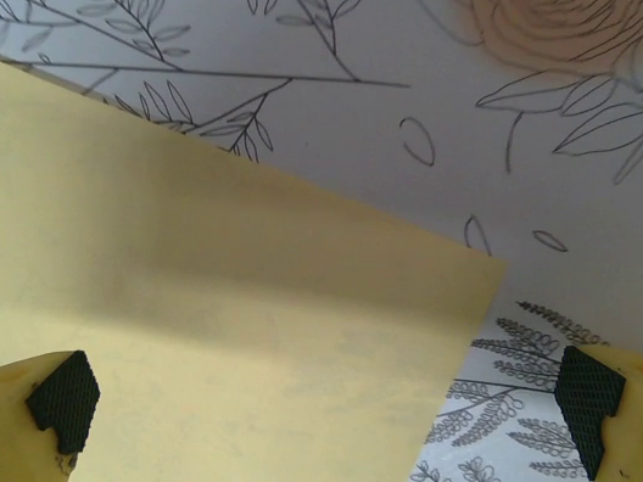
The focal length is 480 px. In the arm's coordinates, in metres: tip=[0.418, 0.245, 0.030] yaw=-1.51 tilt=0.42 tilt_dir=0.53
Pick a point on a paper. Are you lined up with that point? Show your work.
Paper: pixel (273, 330)
Where the gripper would land: (336, 348)
Error right in the picture ≈ -0.015 m
Error up in the picture ≈ 0.003 m
Picture right, in the arm's axes = (cos(yaw), sin(yaw)) = (cos(-1.51), sin(-1.51)) = (0.061, -0.998)
Picture up, in the arm's axes = (-sin(yaw), cos(yaw)) = (0.998, 0.061)
Move = error right · picture right + error up · picture up = -0.015 · (0.061, -0.998) + 0.003 · (0.998, 0.061) = (0.002, 0.015) m
New position = tip + move = (0.418, 0.245) + (0.002, 0.015) = (0.420, 0.260) m
Distance to move = √(0.002² + 0.015²) = 0.015 m
Lined up (within 0.02 m)? 0.015 < 0.02, so yes
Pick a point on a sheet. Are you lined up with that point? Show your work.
Sheet: pixel (479, 67)
Where the gripper would land: (336, 348)
Error right in the picture ≈ 0.029 m
Error up in the picture ≈ 0.058 m
Picture right, in the arm's axes = (cos(yaw), sin(yaw)) = (cos(-1.51), sin(-1.51)) = (0.061, -0.998)
Picture up, in the arm's axes = (-sin(yaw), cos(yaw)) = (0.998, 0.061)
Move = error right · picture right + error up · picture up = 0.029 · (0.061, -0.998) + 0.058 · (0.998, 0.061) = (0.060, -0.025) m
New position = tip + move = (0.418, 0.245) + (0.060, -0.025) = (0.478, 0.220) m
Distance to move = √(0.060² + (-0.025)²) = 0.065 m
Lined up (within 0.02 m)? 0.065 ≥ 0.02, so no
